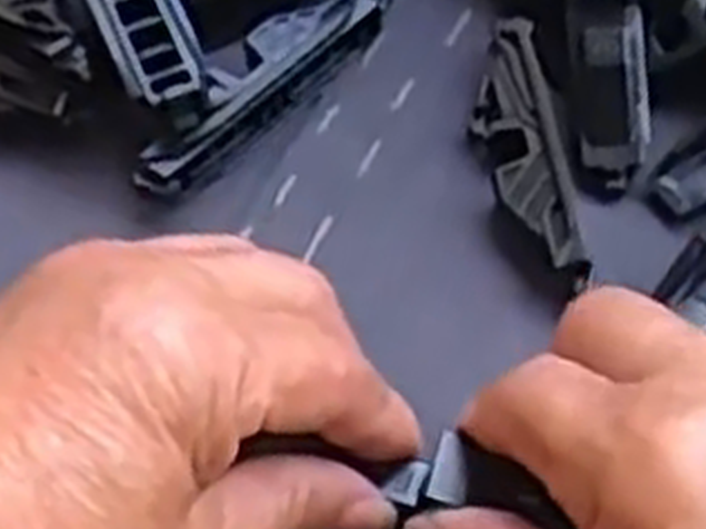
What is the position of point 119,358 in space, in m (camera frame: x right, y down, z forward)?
(-0.041, 0.017, 0.285)

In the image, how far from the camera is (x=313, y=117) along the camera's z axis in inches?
16.19

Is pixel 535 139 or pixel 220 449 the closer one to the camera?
pixel 220 449

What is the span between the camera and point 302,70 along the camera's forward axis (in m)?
0.415

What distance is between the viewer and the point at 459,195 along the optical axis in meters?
0.399

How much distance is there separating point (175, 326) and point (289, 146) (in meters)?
0.127

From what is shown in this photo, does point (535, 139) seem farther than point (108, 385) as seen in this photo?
Yes

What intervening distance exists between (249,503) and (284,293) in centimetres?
4.3

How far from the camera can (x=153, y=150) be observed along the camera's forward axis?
0.389 metres

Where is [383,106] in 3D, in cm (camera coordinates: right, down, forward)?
(0.8, -4.1, 41.3)

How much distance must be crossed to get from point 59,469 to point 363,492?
0.259 feet

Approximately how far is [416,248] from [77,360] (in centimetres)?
12.5

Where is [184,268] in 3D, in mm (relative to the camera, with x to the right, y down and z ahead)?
(-31, 1, 301)

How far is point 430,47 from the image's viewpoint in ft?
1.384

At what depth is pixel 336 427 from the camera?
0.322m

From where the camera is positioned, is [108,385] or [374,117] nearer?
[108,385]

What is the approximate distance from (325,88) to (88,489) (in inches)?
6.57

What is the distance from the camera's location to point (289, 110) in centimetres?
41.2

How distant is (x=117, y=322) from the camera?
0.287 metres

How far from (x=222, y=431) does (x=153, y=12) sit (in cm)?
14.2

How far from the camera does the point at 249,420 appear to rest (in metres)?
0.296
